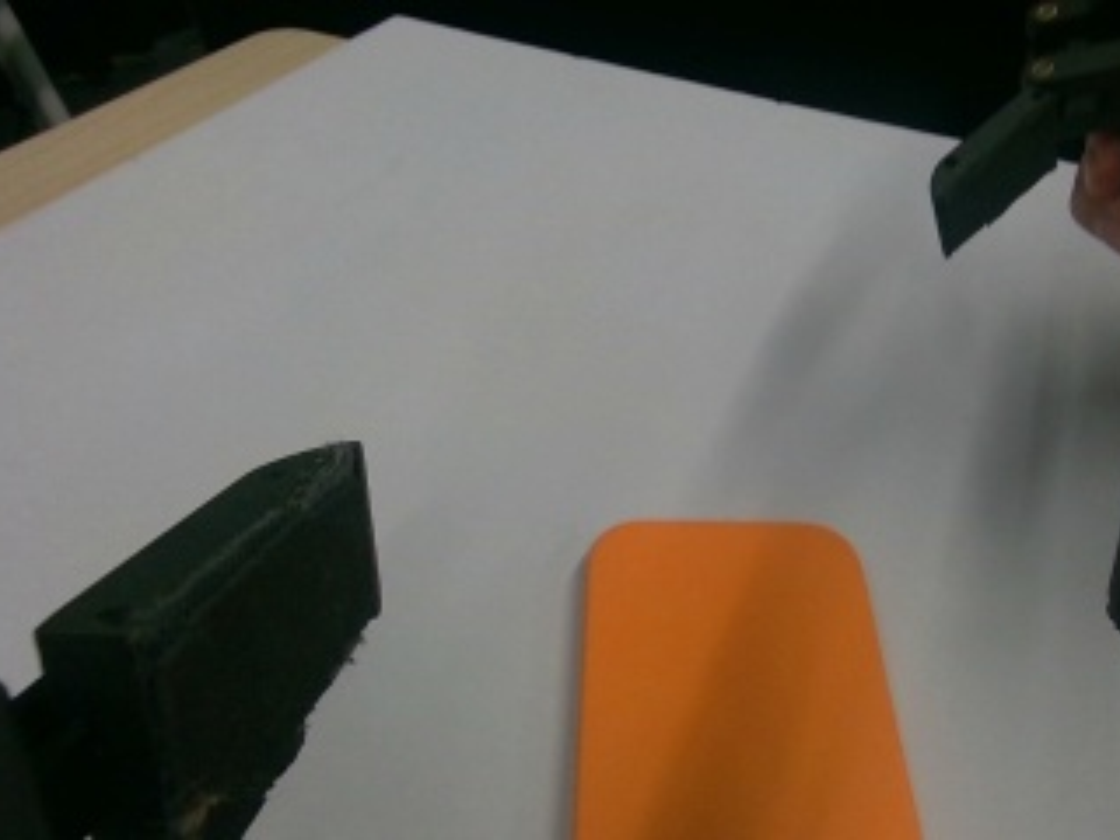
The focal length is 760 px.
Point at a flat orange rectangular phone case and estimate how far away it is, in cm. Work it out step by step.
Location: (740, 673)
Opposite edges: (579, 680), (887, 680)
Apparent span = 887 - 579 = 308 px
Physical span ≈ 7.5 cm
Depth = focal length × physical span / apparent span = 760 × 7.5 / 308 = 18.5 cm
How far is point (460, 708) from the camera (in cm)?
18.7
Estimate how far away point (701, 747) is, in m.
0.172
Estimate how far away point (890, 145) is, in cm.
38.7
